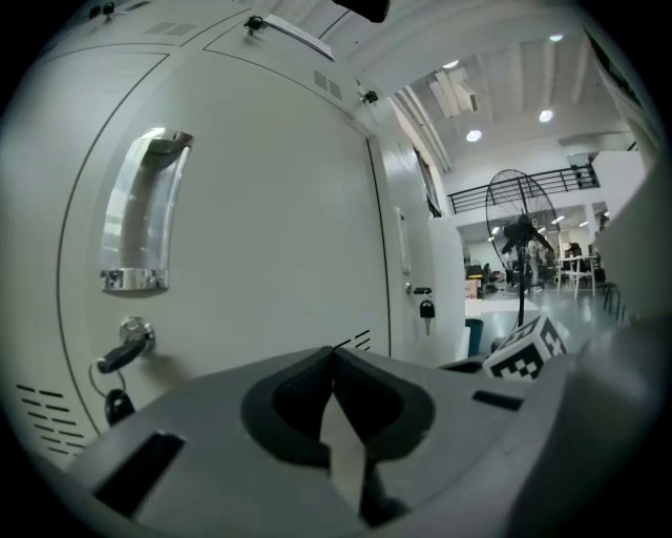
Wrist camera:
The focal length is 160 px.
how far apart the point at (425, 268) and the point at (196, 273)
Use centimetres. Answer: I get 39.7 cm.
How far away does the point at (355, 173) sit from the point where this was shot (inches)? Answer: Somewhere near 7.7 in.
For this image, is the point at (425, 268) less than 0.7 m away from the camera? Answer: Yep.
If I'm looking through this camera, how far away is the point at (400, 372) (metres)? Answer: Its depth is about 0.066 m.
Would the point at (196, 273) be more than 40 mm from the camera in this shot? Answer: Yep.
